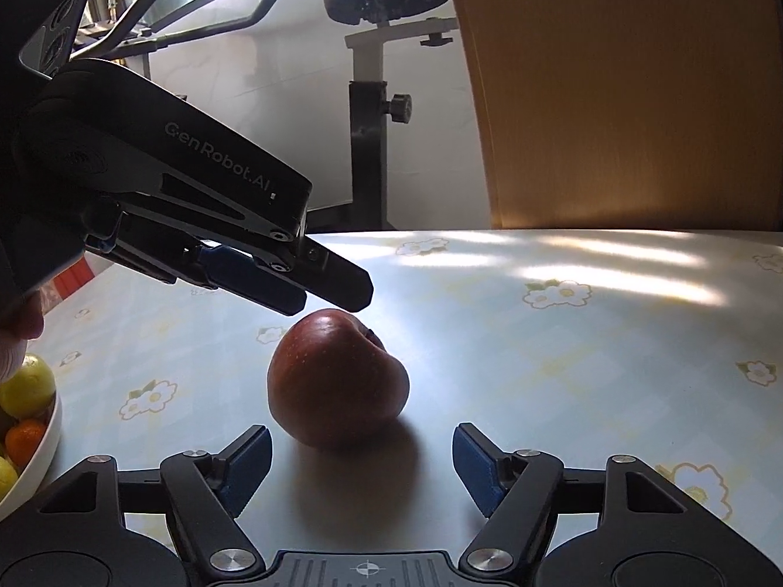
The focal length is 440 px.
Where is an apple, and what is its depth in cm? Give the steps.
Location: (338, 386)
Endpoints: (283, 335), (379, 431)
Span in pixels = sqrt((379 - 283)**2 + (431 - 335)**2) = 136 px
Real span ~ 5.6 cm
Distance from the camera = focal length * real span / span in pixels = 440 * 5.6 / 136 = 18.1 cm
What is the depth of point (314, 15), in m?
0.846
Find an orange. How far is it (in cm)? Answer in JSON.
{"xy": [23, 439], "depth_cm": 21.3}
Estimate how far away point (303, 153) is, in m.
1.095
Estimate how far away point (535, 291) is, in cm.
26.4
